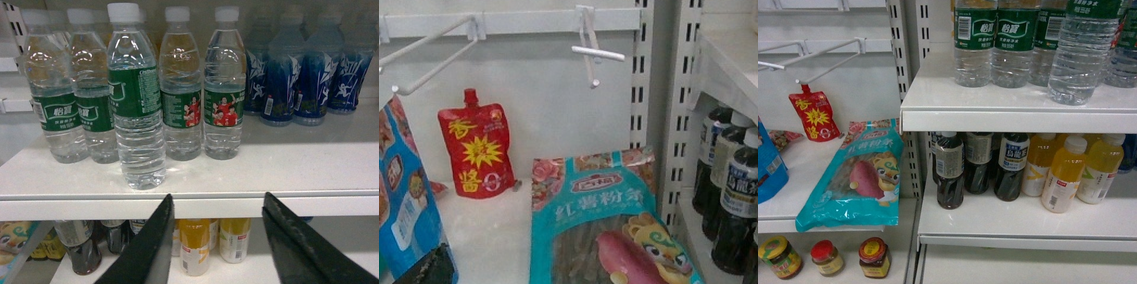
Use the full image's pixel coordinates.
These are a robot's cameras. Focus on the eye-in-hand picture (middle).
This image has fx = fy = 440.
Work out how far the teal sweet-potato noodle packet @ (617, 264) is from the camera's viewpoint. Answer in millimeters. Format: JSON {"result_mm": 477}
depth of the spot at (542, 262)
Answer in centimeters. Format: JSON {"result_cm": 52.6}
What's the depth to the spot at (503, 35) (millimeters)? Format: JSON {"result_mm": 640}
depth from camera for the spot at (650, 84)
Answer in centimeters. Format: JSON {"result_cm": 70.6}
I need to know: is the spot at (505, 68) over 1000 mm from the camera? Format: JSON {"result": false}
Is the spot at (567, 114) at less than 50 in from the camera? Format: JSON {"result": true}
